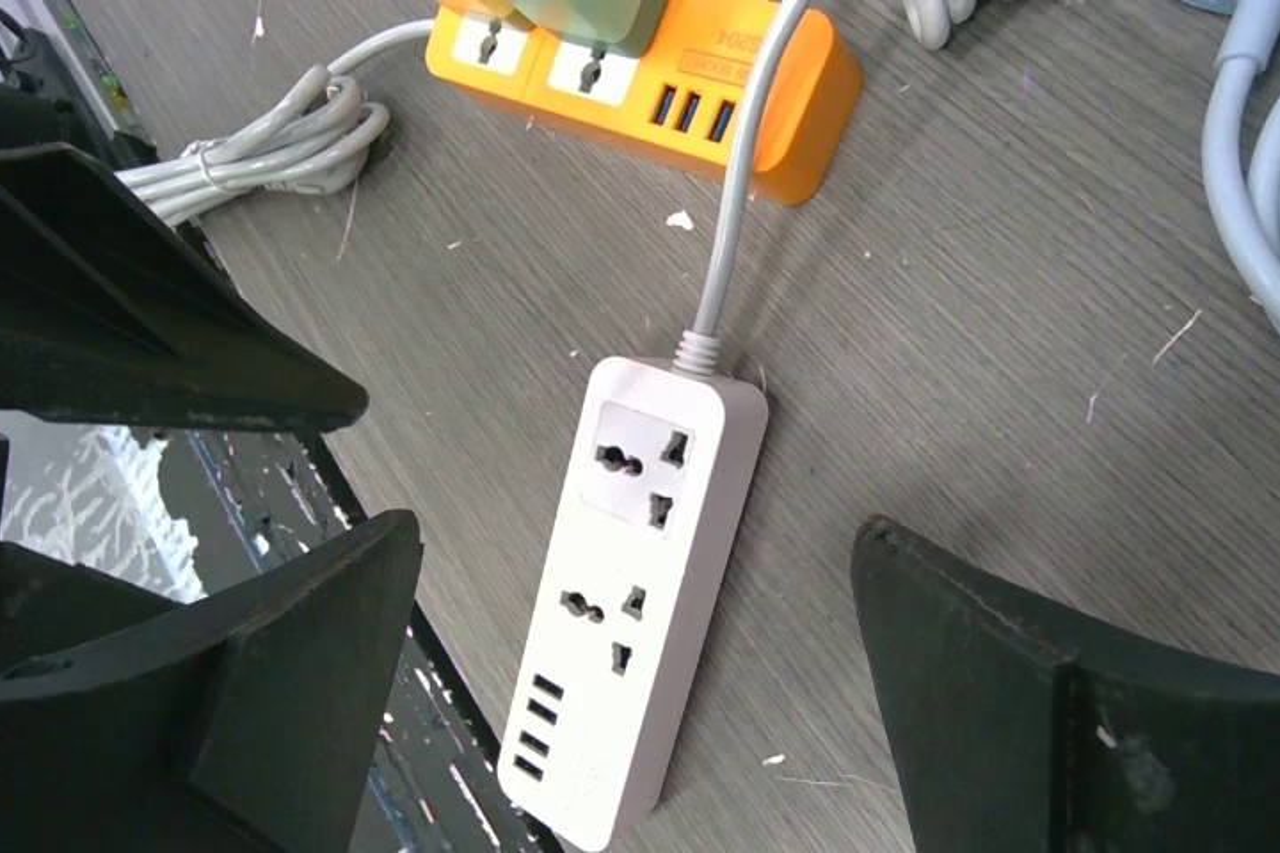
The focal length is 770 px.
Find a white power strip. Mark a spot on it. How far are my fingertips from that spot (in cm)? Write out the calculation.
Where the fingertips would meet: at (629, 529), depth ≈ 14.9 cm
White power strip: at (672, 425), depth ≈ 22.5 cm
Forward = object depth - fingertip depth = 22.5 - 14.9 = 7.6 cm
Right of the fingertips ≈ 1.1 cm
Down from the fingertips ≈ -2.1 cm
Straight-line distance = sqrt(forward^2 + right^2 + down^2) = sqrt(7.6^2 + 1.1^2 + (-2.1)^2) = 8.0 cm
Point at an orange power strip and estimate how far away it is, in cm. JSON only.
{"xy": [651, 105], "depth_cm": 24.1}
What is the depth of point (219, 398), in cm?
14.8
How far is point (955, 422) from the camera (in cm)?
22.4
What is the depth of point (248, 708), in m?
0.086
